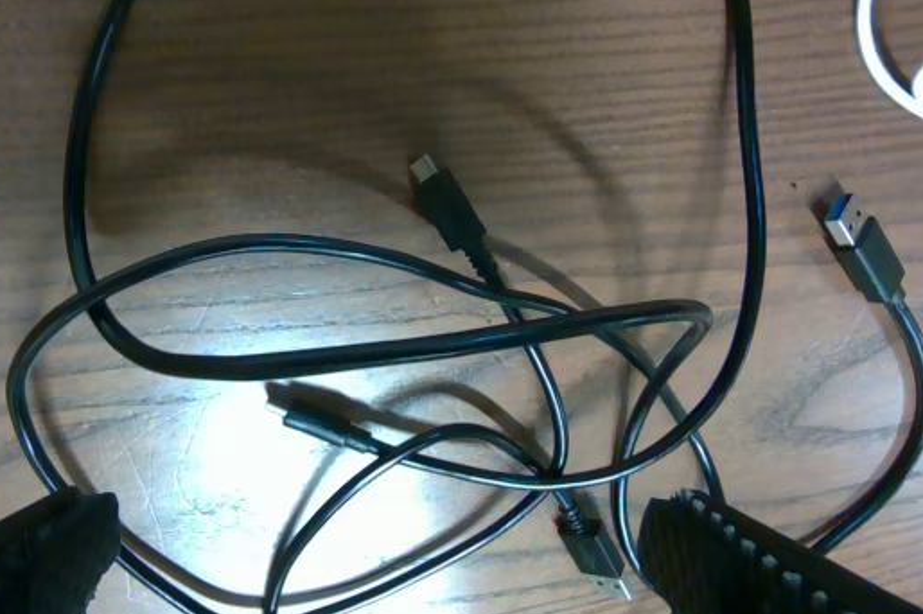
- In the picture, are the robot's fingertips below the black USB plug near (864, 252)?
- Yes.
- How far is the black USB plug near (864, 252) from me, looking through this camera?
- ~183 mm.
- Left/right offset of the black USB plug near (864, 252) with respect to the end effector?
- 153 mm right.
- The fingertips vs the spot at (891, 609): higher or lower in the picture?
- Higher.
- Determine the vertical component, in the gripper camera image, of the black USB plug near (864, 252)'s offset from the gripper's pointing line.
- 11 mm up.
